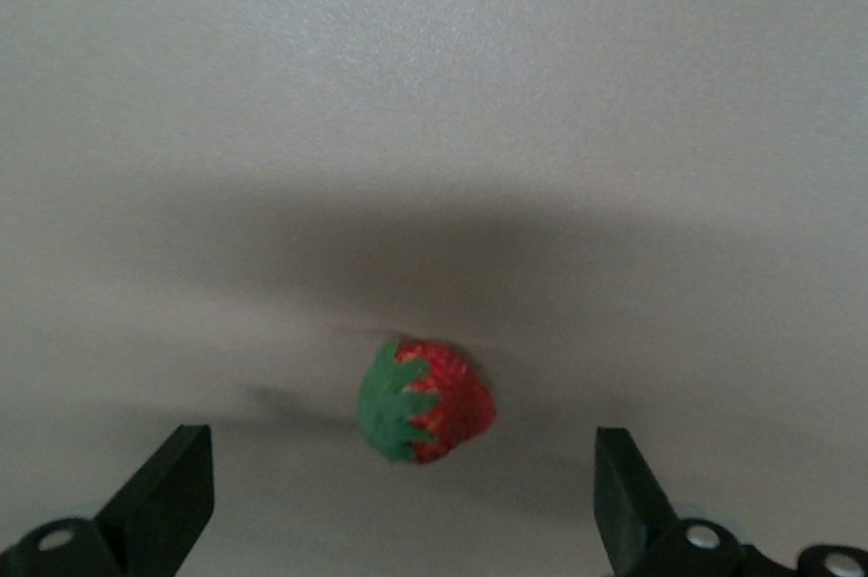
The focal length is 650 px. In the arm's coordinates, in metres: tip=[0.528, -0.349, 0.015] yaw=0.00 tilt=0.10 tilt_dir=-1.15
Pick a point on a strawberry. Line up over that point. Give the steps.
Strawberry: at (424, 401)
Spot straight below the gripper: (405, 441)
Error right in the image ≈ 0.005 m
Error up in the image ≈ 0.011 m
Image right, in the arm's axes = (cos(yaw), sin(yaw)) = (cos(0.00), sin(0.00)) = (1.000, 0.000)
Image up, in the arm's axes = (-sin(yaw), cos(yaw)) = (0.000, 1.000)
Move = error right * image right + error up * image up = 0.005 * (1.000, 0.000) + 0.011 * (0.000, 1.000) = (0.005, 0.011) m
New position = tip + move = (0.528, -0.349) + (0.005, 0.011) = (0.533, -0.338) m
Length of the move = sqrt(0.005^2 + 0.011^2) = 0.012 m
Lined up to begin with (within 0.02 m)? 0.012 < 0.02, so yes
